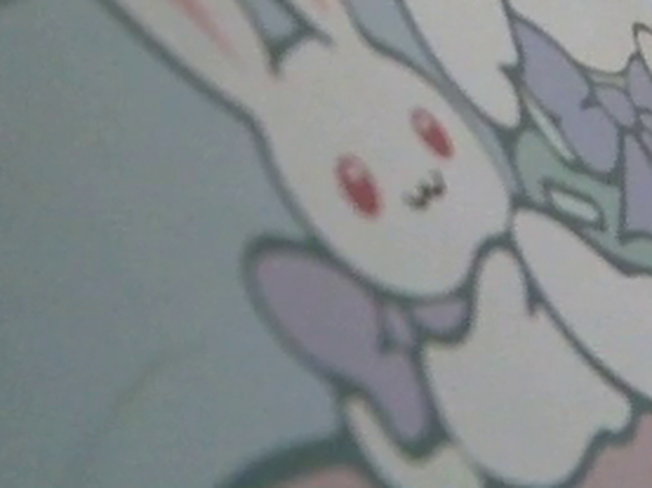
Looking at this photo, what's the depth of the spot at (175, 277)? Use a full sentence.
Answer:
The distance between the lens and the spot at (175, 277) is 4.9 cm.
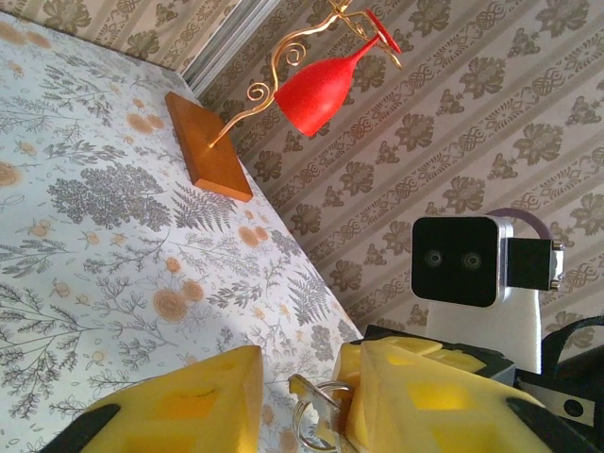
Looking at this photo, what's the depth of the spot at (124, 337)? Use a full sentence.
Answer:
The distance between the lens and the spot at (124, 337) is 33.8 cm.
